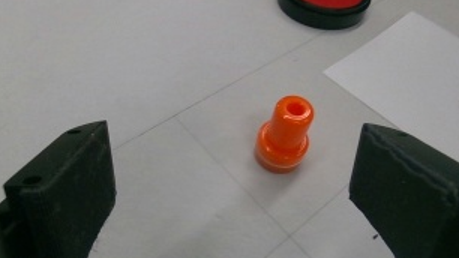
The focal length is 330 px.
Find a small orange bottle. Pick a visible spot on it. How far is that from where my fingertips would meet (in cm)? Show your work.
Where the fingertips would meet: at (225, 158), depth ≈ 10.8 cm
Small orange bottle: at (282, 138), depth ≈ 15.4 cm
Ahead = object depth − fingertip depth = 15.4 − 10.8 = 4.6 cm
Right of the fingertips ≈ 2.9 cm
Down from the fingertips ≈ -1.1 cm
Total distance = √(ahead² + right² + down²) = √(4.6² + 2.9² + (-1.1)²) = 5.5 cm
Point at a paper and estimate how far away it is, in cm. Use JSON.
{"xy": [444, 92], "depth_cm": 20.7}
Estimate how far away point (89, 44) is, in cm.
21.4
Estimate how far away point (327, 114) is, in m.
0.192
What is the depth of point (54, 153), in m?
0.083
